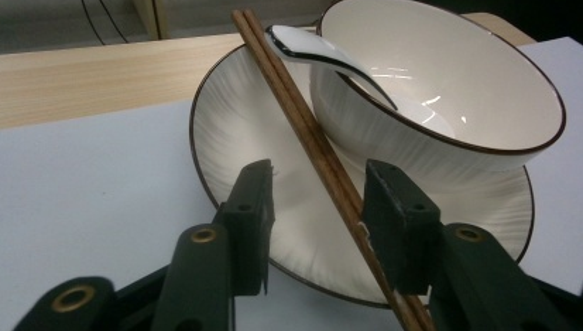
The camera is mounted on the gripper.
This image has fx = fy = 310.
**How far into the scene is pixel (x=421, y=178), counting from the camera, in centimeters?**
12.3

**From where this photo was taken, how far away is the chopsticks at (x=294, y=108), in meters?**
0.149

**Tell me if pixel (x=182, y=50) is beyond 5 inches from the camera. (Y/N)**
Y

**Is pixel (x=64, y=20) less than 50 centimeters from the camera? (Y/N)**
N

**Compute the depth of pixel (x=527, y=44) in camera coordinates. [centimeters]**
33.6

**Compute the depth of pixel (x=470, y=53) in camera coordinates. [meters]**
0.169

